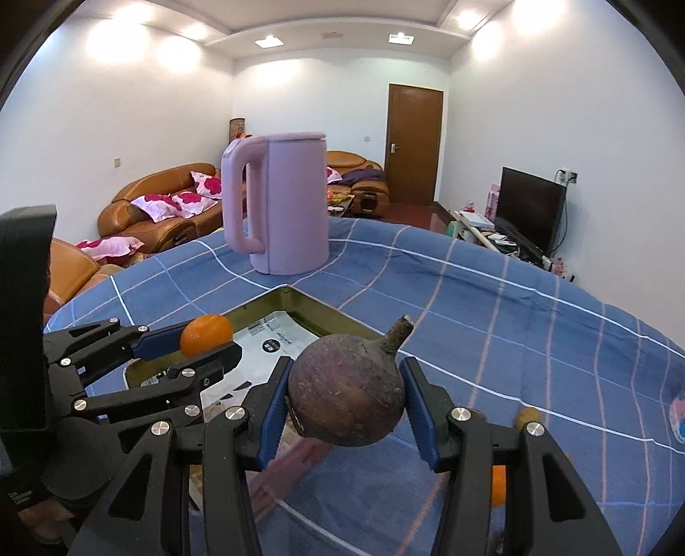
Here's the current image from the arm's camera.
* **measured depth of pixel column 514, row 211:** 152.3 centimetres
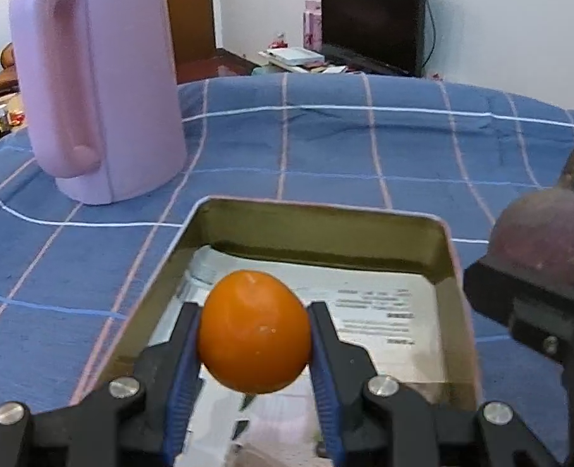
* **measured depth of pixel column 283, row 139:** 38.3 centimetres
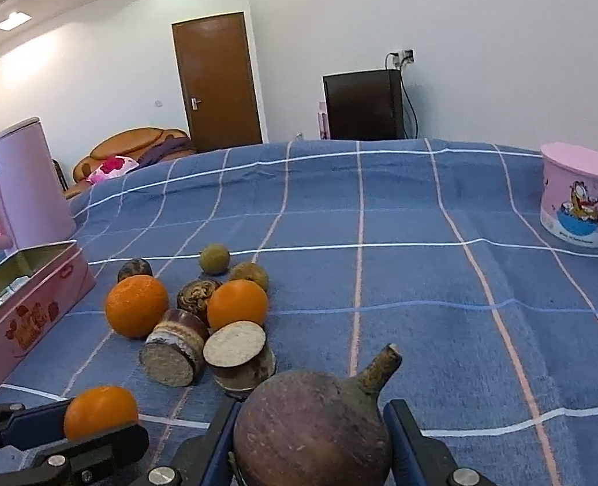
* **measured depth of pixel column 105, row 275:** 32.5 centimetres
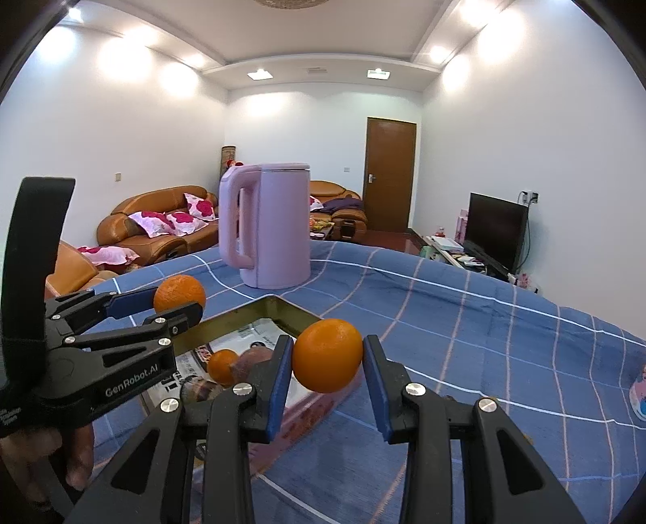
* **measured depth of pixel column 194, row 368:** 22.9 centimetres
